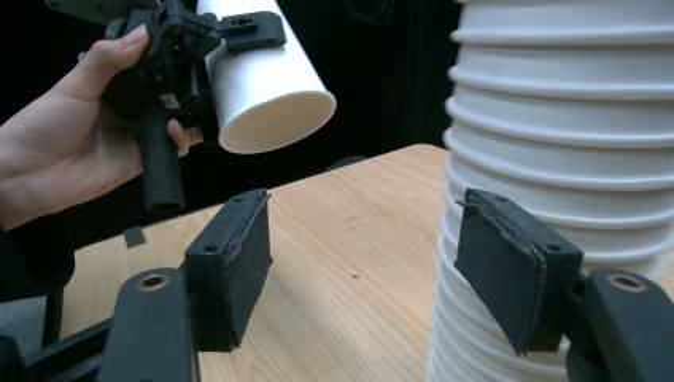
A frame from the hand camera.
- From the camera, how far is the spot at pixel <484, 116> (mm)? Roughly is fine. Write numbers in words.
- one hundred twenty-two millimetres
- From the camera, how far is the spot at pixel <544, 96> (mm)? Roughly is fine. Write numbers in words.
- one hundred three millimetres
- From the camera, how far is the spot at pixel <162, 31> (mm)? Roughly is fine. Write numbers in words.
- two hundred two millimetres
